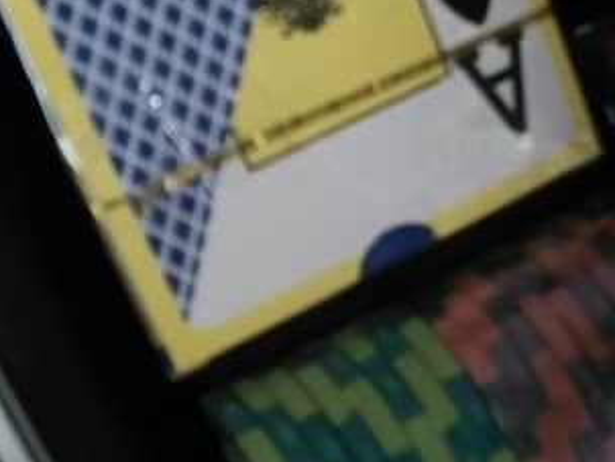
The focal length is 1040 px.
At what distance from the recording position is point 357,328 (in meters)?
0.129

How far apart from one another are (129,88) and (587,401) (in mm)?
65

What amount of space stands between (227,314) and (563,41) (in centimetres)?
6.1

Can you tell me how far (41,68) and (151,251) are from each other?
25mm

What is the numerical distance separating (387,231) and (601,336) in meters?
0.029

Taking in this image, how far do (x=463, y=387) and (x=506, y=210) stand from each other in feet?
0.093

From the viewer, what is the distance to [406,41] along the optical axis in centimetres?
12.7

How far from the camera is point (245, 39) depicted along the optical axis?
0.396 feet

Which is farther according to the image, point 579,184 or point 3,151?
point 579,184

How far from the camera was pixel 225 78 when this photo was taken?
12.1 centimetres

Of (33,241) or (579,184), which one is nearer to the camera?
(33,241)

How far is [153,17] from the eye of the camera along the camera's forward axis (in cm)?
11.7

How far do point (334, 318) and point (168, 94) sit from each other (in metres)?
0.035

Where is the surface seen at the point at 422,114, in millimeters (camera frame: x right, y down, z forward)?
(14, -14, 129)

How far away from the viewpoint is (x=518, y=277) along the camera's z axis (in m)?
0.129

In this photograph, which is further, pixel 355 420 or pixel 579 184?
pixel 579 184

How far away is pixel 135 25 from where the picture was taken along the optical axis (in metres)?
0.117

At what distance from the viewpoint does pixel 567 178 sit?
140 mm

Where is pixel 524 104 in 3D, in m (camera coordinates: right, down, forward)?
(0.028, -0.016, 0.134)

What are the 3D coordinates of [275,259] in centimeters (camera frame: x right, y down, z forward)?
(-0.4, 0.3, 12.6)

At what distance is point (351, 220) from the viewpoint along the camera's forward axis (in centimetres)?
12.8
